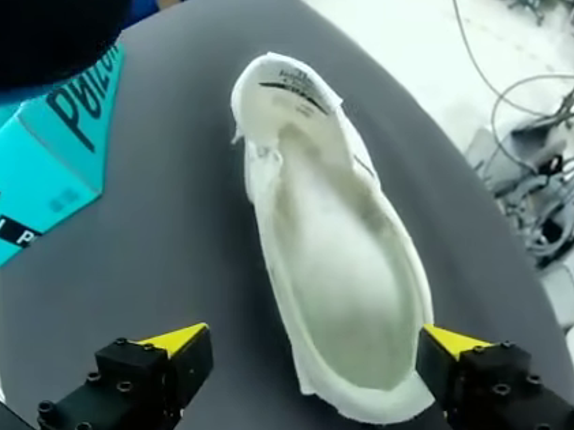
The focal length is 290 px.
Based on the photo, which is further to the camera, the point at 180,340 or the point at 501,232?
the point at 501,232

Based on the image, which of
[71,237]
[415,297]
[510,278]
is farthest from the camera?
[71,237]

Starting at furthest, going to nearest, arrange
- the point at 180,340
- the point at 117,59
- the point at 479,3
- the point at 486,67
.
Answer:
the point at 479,3
the point at 486,67
the point at 117,59
the point at 180,340

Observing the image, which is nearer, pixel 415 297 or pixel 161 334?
pixel 415 297

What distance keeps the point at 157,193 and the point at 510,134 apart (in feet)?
3.390

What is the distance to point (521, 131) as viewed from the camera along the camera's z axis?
0.728 metres

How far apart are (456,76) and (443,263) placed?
1.750m

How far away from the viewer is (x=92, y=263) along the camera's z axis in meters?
0.264

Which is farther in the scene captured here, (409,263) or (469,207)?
(469,207)

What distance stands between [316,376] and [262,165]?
4.40 inches

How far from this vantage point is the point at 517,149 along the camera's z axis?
719 millimetres

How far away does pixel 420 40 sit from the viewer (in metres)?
1.608

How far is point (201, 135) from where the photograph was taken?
12.46 inches

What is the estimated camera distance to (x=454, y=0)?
1893 mm

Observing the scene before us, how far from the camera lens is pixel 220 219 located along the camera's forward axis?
264 mm

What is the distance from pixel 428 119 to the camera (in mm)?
289

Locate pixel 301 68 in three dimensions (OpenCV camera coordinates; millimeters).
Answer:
(5, -55, 99)

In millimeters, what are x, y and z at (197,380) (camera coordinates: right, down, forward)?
(-34, 59, 88)

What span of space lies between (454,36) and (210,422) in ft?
8.223

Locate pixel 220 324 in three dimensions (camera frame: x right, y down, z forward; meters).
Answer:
(-0.056, 0.089, 0.221)

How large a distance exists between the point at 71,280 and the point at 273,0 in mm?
611

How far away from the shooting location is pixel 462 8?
1858 mm

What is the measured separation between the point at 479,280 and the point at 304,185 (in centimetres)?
18.0
